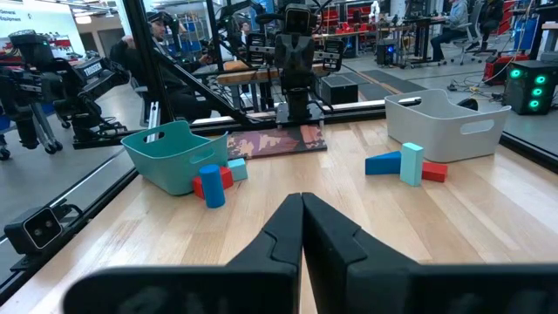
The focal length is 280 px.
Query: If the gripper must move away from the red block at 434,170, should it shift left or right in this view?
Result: Left.
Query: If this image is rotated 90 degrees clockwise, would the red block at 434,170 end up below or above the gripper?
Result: Below.
